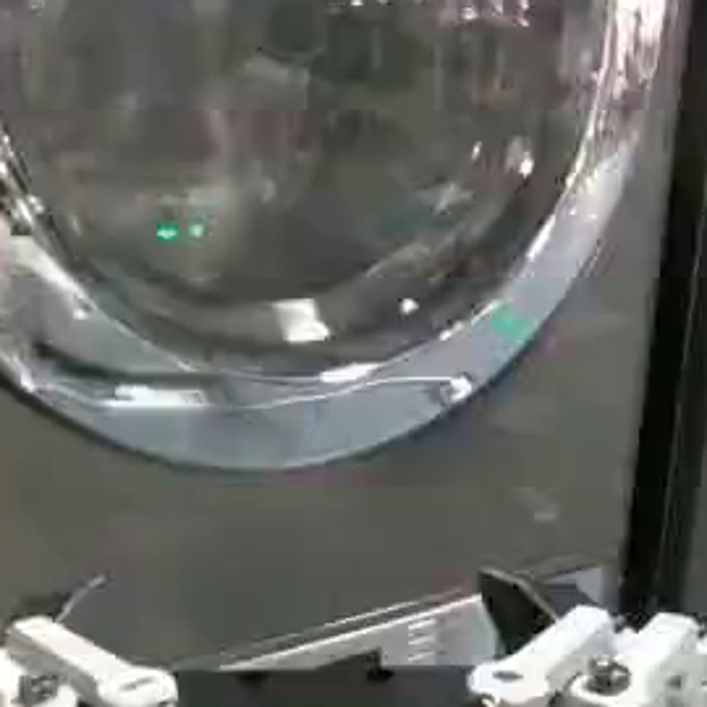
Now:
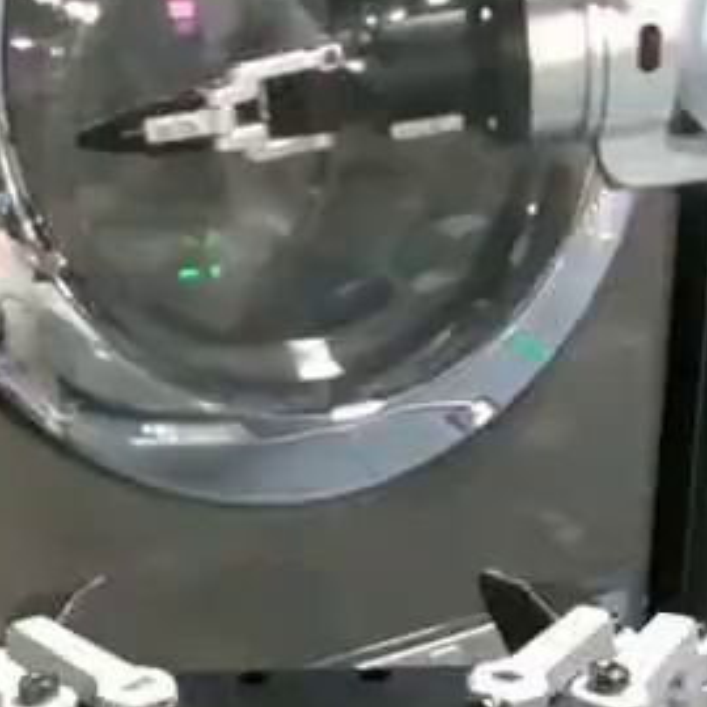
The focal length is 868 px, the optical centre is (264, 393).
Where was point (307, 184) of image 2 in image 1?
[294, 148]
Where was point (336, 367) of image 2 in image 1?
[322, 330]
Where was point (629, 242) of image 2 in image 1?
[616, 225]
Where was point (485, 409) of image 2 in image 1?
[465, 385]
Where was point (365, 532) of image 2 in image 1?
[345, 505]
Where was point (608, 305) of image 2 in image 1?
[597, 280]
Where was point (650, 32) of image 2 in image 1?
moved
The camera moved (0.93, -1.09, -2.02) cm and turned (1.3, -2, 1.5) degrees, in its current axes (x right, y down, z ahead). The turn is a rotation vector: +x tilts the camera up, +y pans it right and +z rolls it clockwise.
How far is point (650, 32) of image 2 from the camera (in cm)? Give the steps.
Same point in image 1: it moved, so can't triangulate
Estimated depth ≈ 36.2 cm
